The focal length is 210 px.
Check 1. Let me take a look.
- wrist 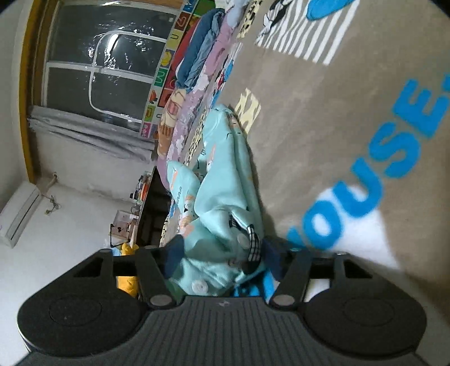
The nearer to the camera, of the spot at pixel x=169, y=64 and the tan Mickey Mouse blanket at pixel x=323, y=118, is the tan Mickey Mouse blanket at pixel x=323, y=118.
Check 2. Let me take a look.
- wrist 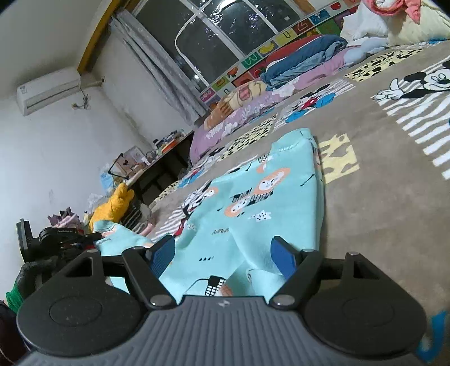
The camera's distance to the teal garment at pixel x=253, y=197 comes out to 0.3 m.
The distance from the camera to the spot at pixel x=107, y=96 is 2.2 m.
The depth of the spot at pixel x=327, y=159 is 0.3 m.
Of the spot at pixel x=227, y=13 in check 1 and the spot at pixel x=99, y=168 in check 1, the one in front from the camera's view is the spot at pixel x=227, y=13 in check 1.
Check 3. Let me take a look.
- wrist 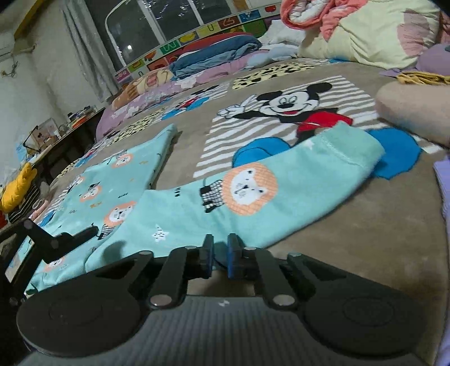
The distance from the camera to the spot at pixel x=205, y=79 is 1.1 m.
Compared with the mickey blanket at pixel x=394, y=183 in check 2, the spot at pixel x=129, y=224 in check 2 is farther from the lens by 0.5 m.
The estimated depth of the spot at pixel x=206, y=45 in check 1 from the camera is 1.0 m.
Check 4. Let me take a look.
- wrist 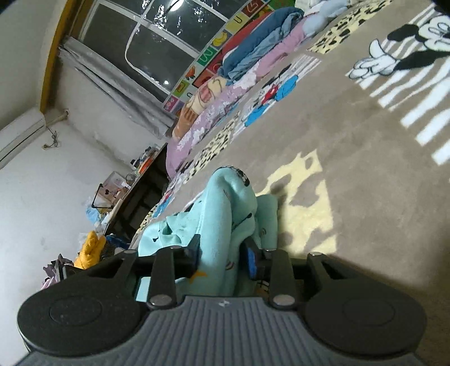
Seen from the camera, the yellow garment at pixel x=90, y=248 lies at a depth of 0.5 m.
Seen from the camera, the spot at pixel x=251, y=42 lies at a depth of 0.9 m.
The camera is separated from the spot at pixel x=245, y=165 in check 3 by 0.2 m.
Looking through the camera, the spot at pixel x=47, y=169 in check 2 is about 1.4 m away.
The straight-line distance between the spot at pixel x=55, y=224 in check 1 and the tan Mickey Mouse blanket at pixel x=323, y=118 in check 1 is 2.6 m.
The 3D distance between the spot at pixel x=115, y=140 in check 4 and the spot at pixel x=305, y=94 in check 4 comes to 2.3 m.
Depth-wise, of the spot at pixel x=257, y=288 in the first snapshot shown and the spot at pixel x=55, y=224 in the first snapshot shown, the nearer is the spot at pixel x=257, y=288 in the first snapshot shown.
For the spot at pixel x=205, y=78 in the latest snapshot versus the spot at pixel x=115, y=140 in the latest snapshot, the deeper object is the spot at pixel x=115, y=140 in the latest snapshot.
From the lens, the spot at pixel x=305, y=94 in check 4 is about 0.3 m away.
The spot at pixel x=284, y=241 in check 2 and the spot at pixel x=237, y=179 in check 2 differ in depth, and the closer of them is the spot at pixel x=284, y=241 in check 2.
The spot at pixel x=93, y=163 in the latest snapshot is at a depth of 2.0 m.
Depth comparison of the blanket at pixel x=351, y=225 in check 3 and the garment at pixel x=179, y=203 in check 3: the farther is the garment.
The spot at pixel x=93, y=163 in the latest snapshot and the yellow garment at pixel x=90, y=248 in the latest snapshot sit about 1.9 m from each other.
